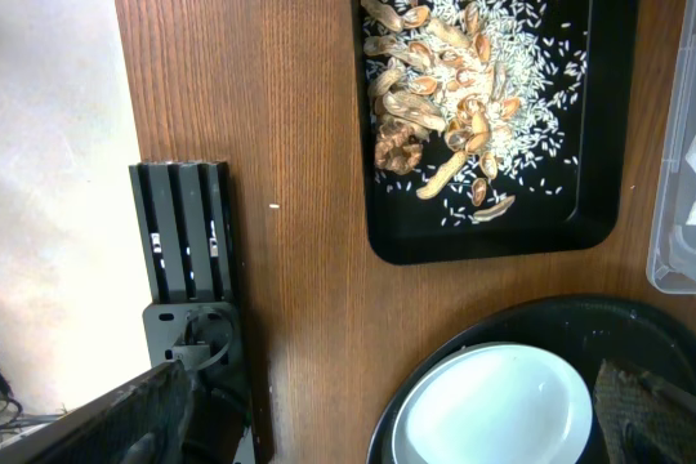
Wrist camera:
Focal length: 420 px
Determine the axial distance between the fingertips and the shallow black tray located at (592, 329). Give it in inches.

Approx. 9.1 in.

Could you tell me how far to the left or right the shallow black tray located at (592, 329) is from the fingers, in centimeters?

It comes to 17.8 cm to the right.

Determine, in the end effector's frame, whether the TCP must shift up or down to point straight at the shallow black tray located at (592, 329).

You'd move down.

